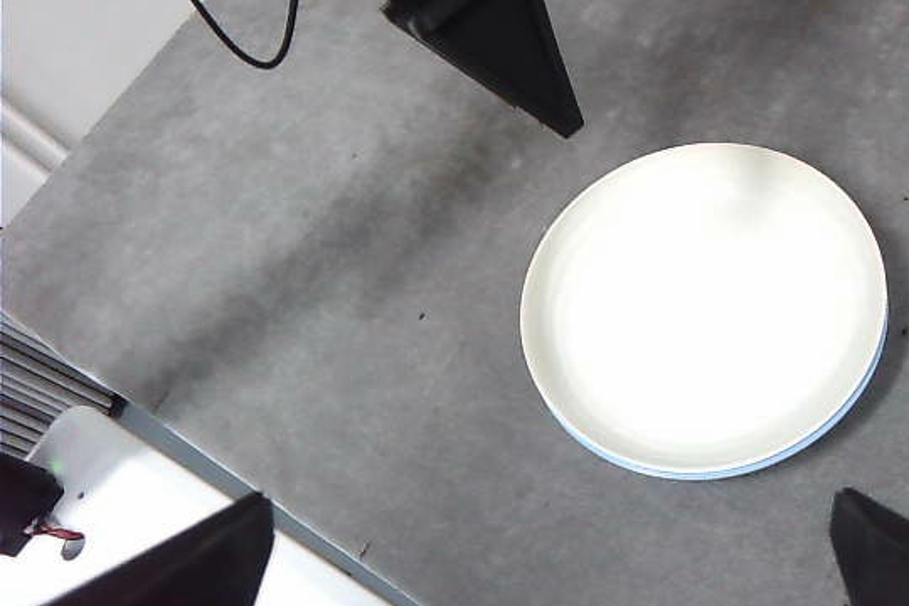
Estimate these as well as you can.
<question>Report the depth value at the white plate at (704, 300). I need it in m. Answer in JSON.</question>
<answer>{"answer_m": 0.448}</answer>
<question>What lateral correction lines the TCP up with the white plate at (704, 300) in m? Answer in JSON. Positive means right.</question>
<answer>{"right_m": 0.090}</answer>
